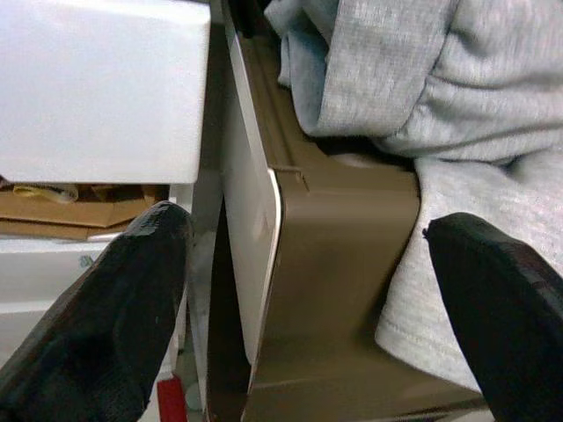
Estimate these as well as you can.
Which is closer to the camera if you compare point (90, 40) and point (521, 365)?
Point (521, 365).
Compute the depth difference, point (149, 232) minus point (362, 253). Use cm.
-8.2 cm.
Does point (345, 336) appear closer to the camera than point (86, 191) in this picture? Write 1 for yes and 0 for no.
1
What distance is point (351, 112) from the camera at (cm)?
15.3 cm.
